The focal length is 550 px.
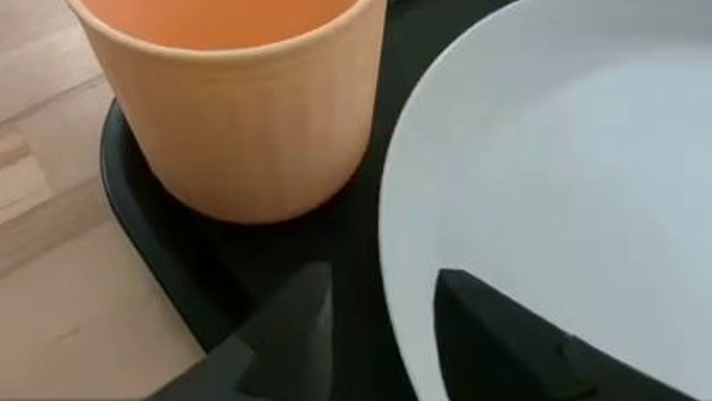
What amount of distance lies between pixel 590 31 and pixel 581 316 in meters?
0.132

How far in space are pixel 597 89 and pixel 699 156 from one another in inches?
1.98

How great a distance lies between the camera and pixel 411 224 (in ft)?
0.654

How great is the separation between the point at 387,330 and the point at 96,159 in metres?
0.137

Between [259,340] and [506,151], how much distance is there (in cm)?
17.6

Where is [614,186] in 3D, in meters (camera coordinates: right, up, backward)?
(0.106, 0.006, -0.230)

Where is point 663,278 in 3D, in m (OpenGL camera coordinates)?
(0.115, -0.029, -0.210)

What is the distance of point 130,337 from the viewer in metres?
0.188

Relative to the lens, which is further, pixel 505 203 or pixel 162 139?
pixel 505 203

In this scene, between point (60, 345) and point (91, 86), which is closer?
point (60, 345)

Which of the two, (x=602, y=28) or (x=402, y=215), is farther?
(x=602, y=28)

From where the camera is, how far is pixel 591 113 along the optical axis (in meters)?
0.246

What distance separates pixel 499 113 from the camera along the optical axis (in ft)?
0.761

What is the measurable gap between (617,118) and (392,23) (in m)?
0.112

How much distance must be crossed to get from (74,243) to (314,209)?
0.301 feet

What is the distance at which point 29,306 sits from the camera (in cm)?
19.0

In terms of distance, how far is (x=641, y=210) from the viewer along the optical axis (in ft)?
0.738

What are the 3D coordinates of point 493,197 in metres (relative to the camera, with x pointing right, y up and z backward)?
(0.053, 0.001, -0.218)

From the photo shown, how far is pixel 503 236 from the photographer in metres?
0.212

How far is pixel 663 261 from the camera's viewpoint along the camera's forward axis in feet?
0.701

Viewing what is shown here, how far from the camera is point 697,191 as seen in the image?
9.08 inches
